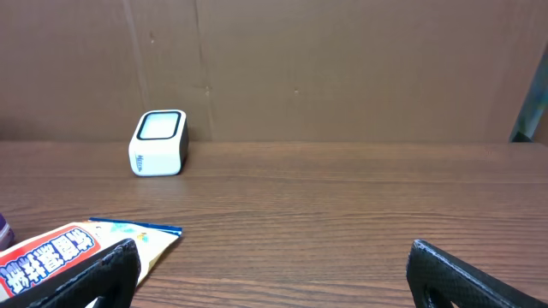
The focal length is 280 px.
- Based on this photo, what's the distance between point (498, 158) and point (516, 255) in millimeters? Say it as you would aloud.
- two hundred ninety-five millimetres
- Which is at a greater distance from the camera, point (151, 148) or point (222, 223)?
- point (151, 148)
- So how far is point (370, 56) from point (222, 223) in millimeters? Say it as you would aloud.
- four hundred twenty-seven millimetres
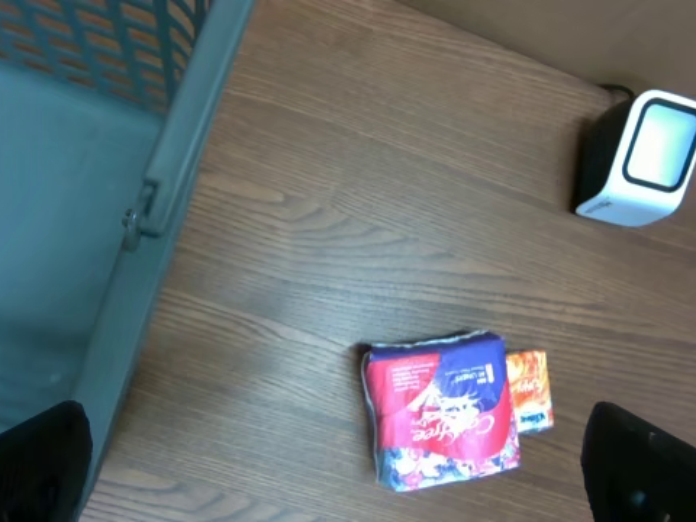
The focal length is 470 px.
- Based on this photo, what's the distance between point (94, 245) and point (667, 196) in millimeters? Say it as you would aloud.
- five hundred sixty-four millimetres
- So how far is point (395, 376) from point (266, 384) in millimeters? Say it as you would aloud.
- one hundred twenty-four millimetres
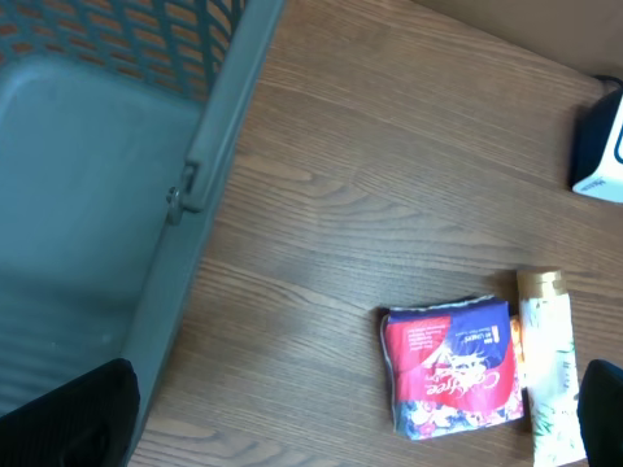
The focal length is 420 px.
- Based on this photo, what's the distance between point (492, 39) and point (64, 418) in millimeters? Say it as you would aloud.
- five hundred ninety-three millimetres
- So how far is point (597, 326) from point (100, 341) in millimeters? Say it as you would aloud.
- five hundred fifty-eight millimetres
